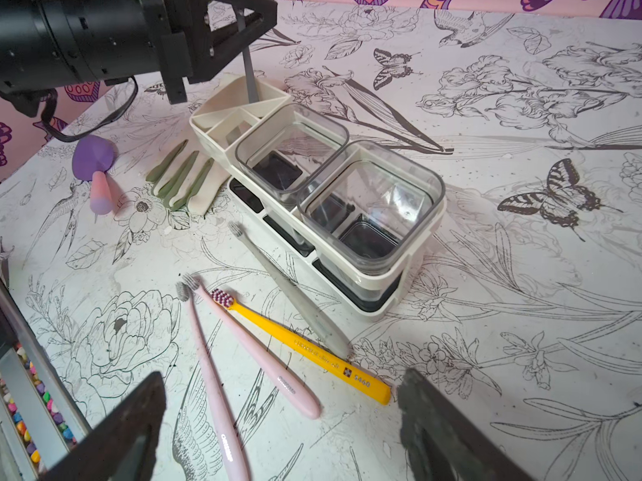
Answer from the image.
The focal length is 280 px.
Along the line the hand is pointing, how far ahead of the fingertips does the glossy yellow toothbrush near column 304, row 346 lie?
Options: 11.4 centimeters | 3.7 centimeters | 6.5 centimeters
11.4 centimeters
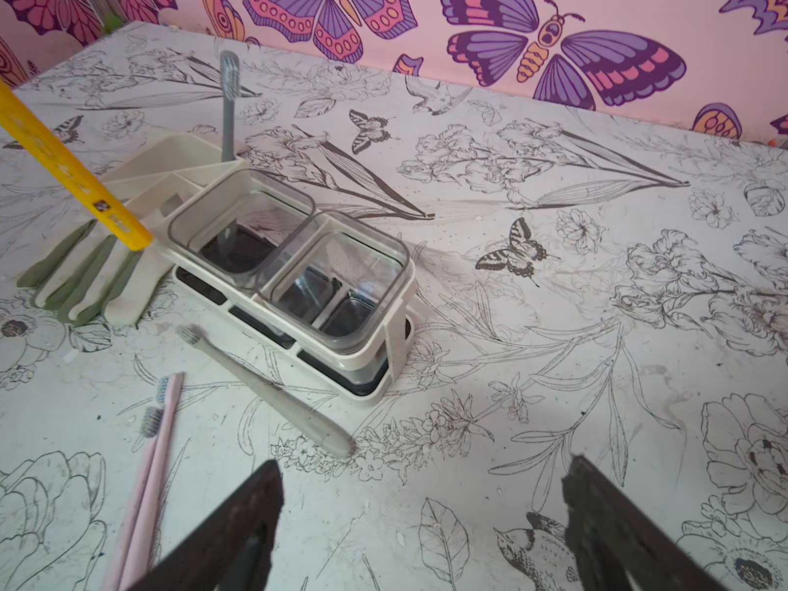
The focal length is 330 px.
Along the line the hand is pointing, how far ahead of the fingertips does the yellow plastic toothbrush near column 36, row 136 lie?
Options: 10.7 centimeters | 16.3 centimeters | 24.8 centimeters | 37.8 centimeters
10.7 centimeters
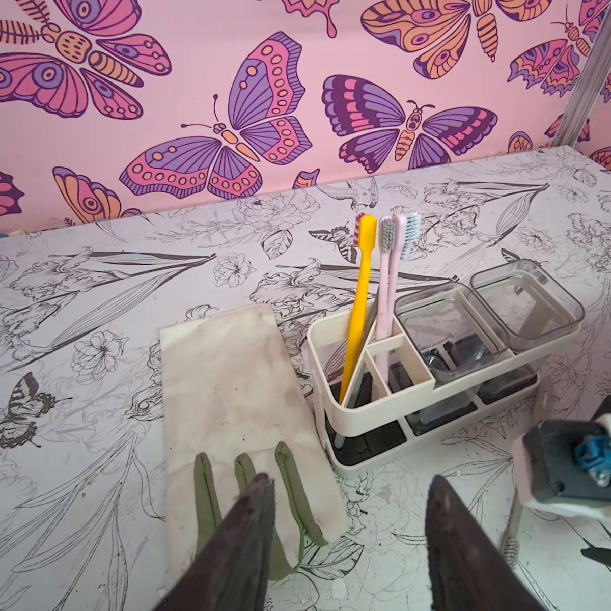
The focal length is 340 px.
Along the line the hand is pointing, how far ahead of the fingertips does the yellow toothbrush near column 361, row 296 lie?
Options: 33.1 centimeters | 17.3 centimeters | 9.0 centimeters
17.3 centimeters
